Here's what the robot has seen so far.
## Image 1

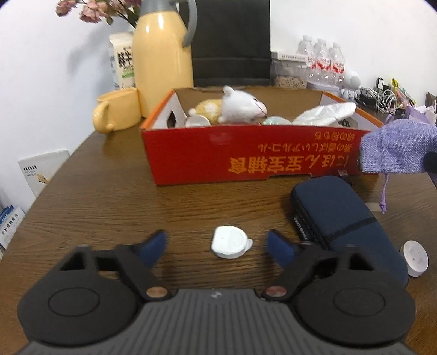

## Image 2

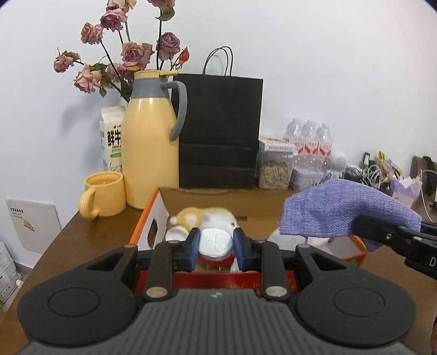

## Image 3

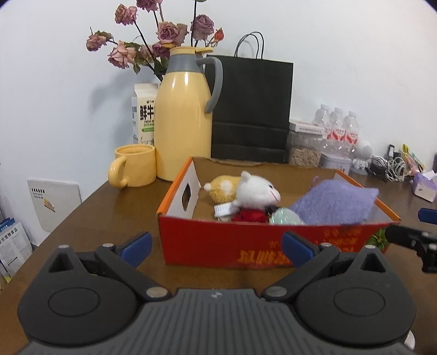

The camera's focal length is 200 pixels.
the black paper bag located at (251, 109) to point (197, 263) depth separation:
0.32 meters.
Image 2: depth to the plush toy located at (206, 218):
0.28 meters.
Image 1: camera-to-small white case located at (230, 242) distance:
0.15 meters.
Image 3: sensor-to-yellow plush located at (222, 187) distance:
0.34 meters.
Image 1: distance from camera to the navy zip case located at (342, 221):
0.13 meters.
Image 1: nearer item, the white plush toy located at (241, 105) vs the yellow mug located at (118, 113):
The white plush toy.
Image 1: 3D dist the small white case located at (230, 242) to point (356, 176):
0.21 meters.
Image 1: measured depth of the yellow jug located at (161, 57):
0.36 meters.
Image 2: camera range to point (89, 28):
0.32 meters.
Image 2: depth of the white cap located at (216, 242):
0.13 meters.
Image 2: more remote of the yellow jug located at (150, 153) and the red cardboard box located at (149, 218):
The yellow jug.
